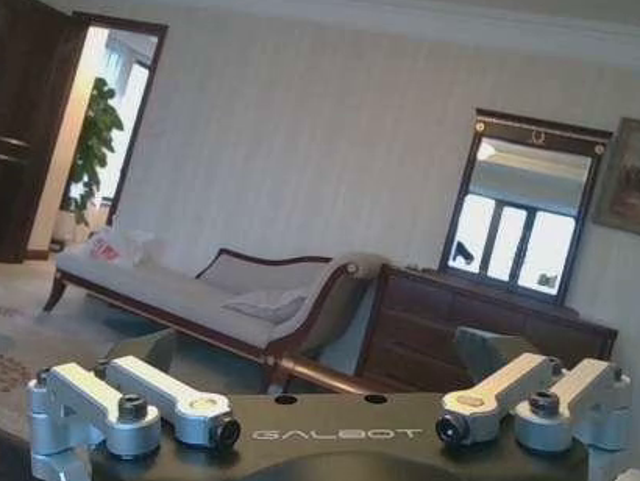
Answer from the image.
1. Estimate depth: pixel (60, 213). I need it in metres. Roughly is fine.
5.33 m.
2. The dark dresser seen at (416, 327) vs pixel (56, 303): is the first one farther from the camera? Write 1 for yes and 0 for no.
0
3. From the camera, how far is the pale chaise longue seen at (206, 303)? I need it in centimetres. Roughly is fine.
352 cm.
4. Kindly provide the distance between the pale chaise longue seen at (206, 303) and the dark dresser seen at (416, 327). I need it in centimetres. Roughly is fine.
117 cm.
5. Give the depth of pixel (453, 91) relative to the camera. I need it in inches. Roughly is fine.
152 in.
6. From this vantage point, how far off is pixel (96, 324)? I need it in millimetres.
3822 mm.
